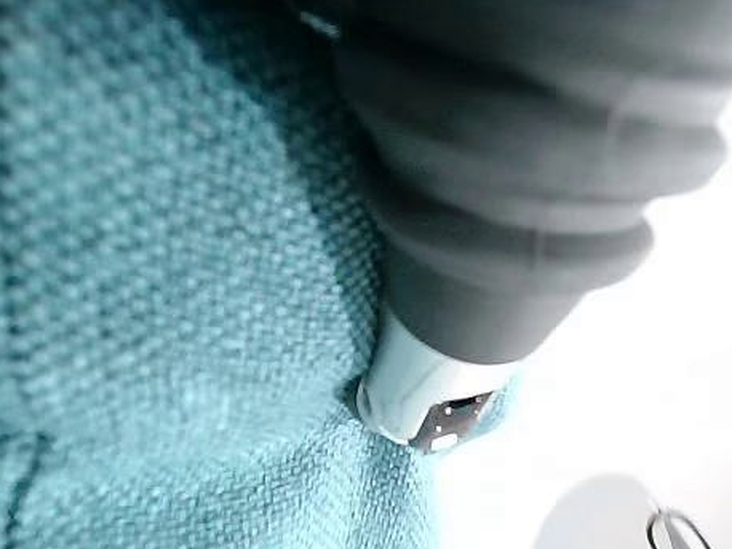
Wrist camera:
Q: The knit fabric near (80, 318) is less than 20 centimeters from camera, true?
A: Yep
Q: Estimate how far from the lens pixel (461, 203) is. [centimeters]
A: 6.8 centimeters, roughly.
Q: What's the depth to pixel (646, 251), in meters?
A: It's roughly 0.070 meters from the lens.
